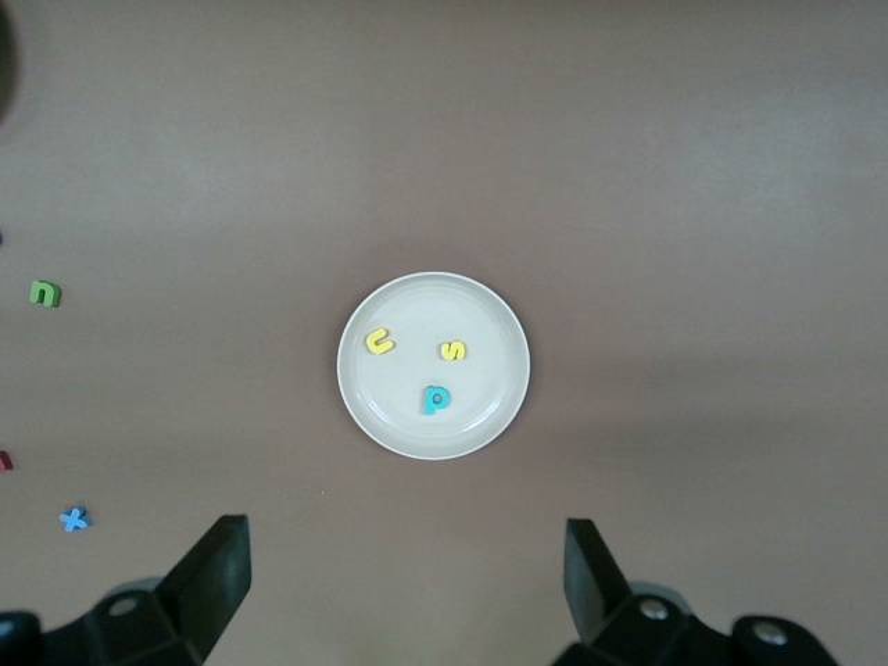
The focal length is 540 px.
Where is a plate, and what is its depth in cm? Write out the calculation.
Position in the image: (433, 361)
Edges: (337, 366), (529, 366)
Span in pixels = 529 - 337 = 192 px
Physical span ≈ 19.8 cm
Distance = focal length × physical span / span in pixels = 540 × 19.8 / 192 = 55.7 cm
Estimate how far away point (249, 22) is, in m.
0.521
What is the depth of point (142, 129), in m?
0.535
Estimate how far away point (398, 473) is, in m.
0.594
